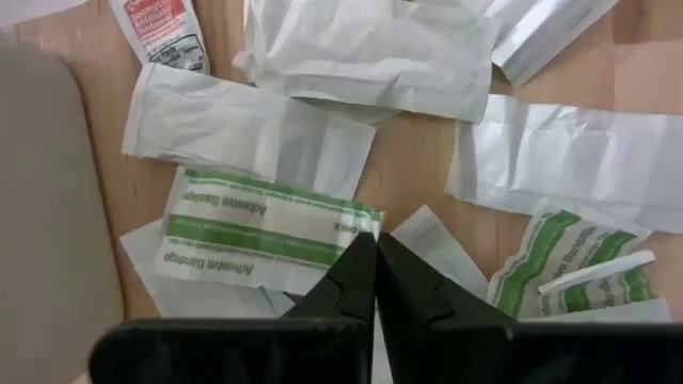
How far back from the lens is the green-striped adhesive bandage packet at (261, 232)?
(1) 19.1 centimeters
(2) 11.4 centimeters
2
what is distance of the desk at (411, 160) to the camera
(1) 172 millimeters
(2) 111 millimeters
2
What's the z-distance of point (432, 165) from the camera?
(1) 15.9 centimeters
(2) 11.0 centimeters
2
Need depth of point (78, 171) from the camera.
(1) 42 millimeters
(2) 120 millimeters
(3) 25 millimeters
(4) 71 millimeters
2
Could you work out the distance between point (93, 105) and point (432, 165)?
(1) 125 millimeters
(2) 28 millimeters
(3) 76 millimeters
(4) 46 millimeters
1
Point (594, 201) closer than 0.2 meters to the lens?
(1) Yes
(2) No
1
